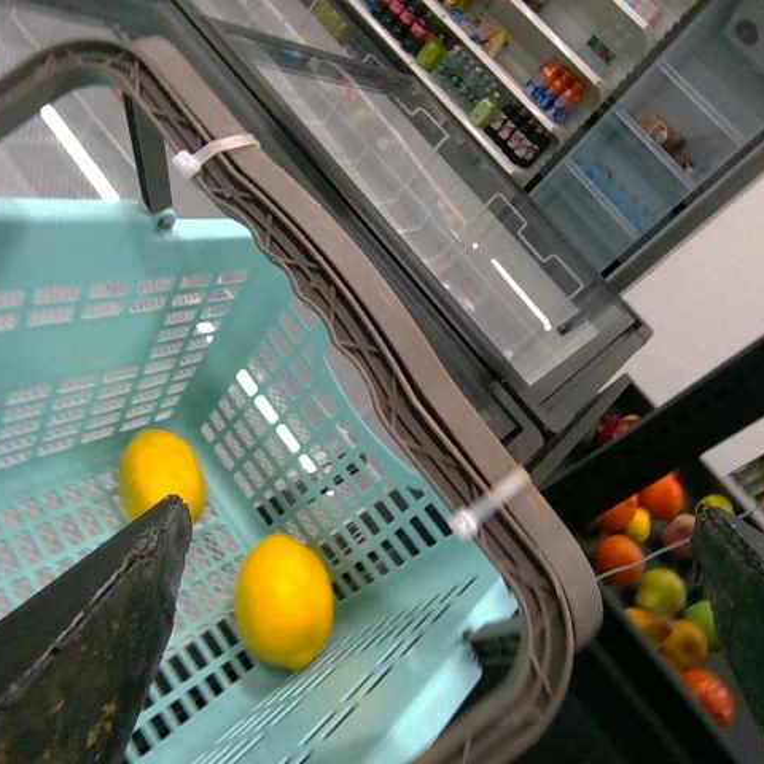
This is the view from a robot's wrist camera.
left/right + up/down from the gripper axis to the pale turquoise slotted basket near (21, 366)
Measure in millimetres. 205 mm left; 90 mm down
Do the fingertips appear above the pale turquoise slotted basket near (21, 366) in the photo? no
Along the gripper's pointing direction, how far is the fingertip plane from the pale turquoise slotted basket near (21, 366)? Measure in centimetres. about 22.3 cm
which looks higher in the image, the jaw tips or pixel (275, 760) the jaw tips
